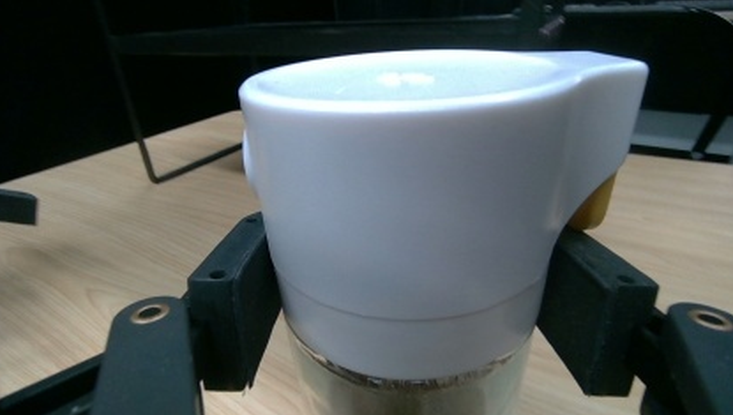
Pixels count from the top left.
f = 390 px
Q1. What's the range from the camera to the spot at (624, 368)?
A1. 7 centimeters

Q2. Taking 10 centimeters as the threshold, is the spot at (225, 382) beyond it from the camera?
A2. nope

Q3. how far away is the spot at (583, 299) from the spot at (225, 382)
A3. 7 centimeters

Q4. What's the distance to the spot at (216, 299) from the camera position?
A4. 7 centimeters

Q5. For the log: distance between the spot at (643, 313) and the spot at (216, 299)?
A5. 7 centimeters

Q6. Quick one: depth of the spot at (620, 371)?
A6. 7 centimeters

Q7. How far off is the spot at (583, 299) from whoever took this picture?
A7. 7 centimeters

